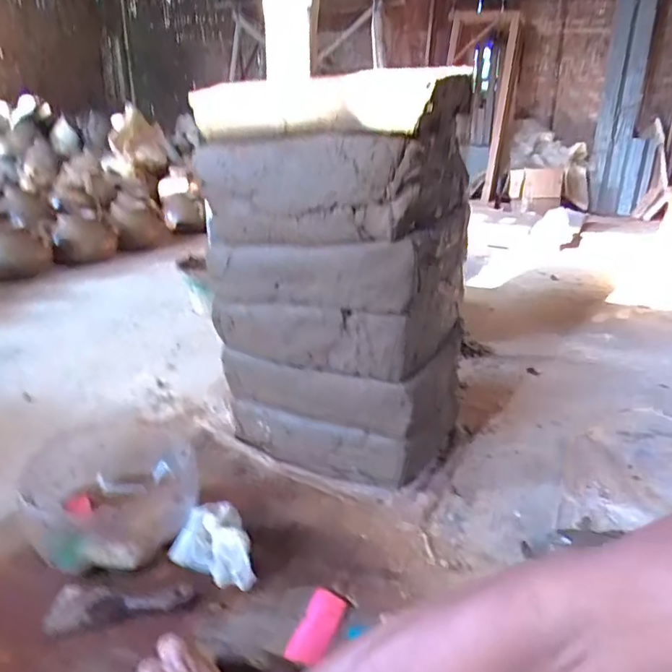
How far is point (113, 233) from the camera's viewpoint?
8.167ft

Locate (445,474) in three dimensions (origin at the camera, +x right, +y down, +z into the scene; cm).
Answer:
(19.7, 24.9, 98.3)

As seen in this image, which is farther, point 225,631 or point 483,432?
point 483,432

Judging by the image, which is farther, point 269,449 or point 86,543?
point 269,449

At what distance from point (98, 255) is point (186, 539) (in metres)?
1.931

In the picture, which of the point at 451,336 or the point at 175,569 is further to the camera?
the point at 451,336

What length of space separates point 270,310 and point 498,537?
19.60 inches

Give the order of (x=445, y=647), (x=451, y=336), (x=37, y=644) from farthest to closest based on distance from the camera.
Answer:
1. (x=451, y=336)
2. (x=37, y=644)
3. (x=445, y=647)

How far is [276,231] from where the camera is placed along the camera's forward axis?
0.804m

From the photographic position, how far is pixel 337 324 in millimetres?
833

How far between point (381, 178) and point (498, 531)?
0.557 m

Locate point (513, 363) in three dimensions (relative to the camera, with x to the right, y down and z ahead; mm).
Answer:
(452, 71, 1395)

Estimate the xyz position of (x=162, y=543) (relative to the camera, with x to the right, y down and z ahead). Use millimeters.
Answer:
(-243, 290, 765)

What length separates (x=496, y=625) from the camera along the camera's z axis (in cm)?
29.3

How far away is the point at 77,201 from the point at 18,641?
232.8 cm

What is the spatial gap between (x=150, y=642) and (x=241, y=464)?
0.371 m

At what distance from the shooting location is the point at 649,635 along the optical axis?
24.5 centimetres

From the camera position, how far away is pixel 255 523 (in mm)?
843

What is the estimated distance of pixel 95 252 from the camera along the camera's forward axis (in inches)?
93.74

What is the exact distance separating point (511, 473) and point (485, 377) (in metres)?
0.428

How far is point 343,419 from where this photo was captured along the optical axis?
0.929 m

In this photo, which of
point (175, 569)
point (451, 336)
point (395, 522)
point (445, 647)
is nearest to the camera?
point (445, 647)

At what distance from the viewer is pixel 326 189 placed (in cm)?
76.9
